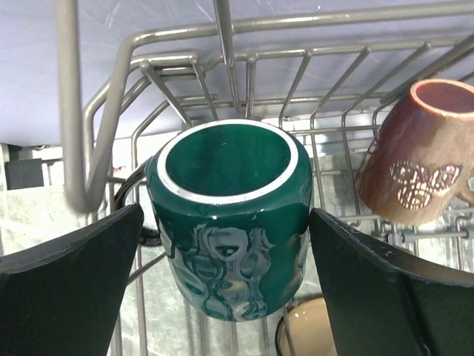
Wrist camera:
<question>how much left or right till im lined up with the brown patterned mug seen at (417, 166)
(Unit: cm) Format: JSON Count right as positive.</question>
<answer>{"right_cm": 12.6}</answer>
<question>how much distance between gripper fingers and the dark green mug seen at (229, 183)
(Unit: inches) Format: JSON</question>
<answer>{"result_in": 0.7}</answer>
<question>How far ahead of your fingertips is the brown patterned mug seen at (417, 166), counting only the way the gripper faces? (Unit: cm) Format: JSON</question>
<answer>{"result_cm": 4.9}</answer>
